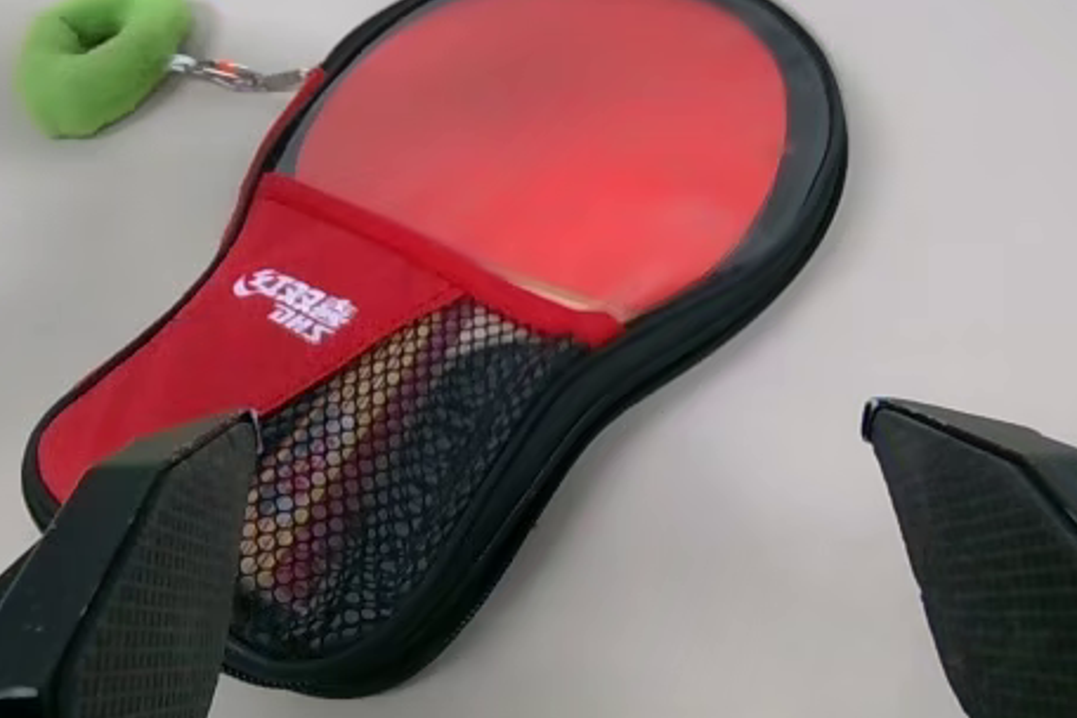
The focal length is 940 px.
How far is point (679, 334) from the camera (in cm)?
24.7
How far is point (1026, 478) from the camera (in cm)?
7.5
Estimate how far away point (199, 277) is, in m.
0.271
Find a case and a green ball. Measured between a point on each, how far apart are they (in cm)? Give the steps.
Case: pixel (497, 239), depth ≈ 26.3 cm
Green ball: pixel (105, 50), depth ≈ 33.3 cm
Difference across the image ≈ 15.8 cm
Depth difference = 33.3 - 26.3 = 7.0 cm
Distance = √(difference across the image² + depth difference²) = √(15.8² + 7.0²) = 17.3 cm
